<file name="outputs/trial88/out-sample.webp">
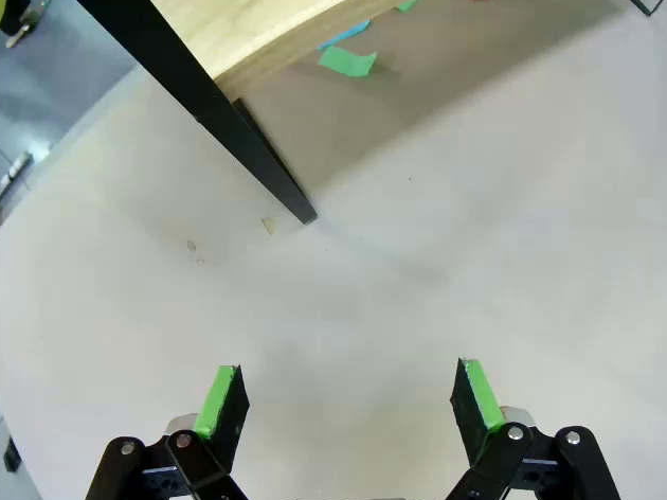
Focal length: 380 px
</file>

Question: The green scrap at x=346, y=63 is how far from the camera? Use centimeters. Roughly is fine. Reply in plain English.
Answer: The distance from the camera to the green scrap at x=346, y=63 is 27cm.

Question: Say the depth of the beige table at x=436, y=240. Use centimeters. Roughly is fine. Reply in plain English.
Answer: The beige table at x=436, y=240 sits 24cm from the camera.

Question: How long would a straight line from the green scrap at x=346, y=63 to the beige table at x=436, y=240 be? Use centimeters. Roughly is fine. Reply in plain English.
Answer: The direct distance between the green scrap at x=346, y=63 and the beige table at x=436, y=240 works out to 15cm.

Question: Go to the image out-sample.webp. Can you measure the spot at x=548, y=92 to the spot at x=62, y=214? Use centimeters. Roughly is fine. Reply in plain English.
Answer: The real-world distance between the spot at x=548, y=92 and the spot at x=62, y=214 is approximately 42cm.

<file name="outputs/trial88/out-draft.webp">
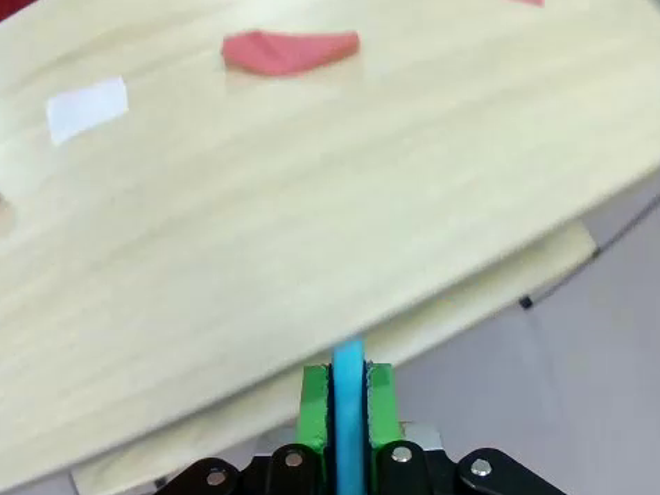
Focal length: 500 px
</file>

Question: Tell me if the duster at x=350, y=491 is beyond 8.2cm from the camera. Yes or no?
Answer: yes

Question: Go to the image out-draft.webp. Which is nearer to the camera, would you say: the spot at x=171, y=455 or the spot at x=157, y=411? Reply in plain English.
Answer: The spot at x=171, y=455 and the spot at x=157, y=411 differ in depth, and the closer of them is the spot at x=157, y=411.

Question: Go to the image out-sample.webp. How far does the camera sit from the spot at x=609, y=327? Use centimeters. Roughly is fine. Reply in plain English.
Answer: The distance from the camera to the spot at x=609, y=327 is 21cm.

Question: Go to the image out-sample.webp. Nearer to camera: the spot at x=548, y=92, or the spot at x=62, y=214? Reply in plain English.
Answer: Depth-wise, of the spot at x=548, y=92 and the spot at x=62, y=214, the nearer is the spot at x=548, y=92.

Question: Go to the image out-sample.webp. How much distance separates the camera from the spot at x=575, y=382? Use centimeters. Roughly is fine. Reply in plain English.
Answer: Looking through the camera, the spot at x=575, y=382 is about 21cm away.

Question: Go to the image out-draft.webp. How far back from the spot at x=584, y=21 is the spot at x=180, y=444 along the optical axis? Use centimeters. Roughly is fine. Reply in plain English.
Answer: Behind the spot at x=584, y=21, at a greater camera distance, sits the spot at x=180, y=444, by 12cm.

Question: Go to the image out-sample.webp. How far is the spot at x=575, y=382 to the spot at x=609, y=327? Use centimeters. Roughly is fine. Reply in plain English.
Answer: The distance from the spot at x=575, y=382 to the spot at x=609, y=327 is 4cm.

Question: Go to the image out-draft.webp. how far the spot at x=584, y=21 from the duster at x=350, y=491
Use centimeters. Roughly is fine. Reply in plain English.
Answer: The distance of the spot at x=584, y=21 from the duster at x=350, y=491 is about 19cm.

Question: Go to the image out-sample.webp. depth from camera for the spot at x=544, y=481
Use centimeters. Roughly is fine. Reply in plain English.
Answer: As far as I can tell, the spot at x=544, y=481 is 8cm from the camera.

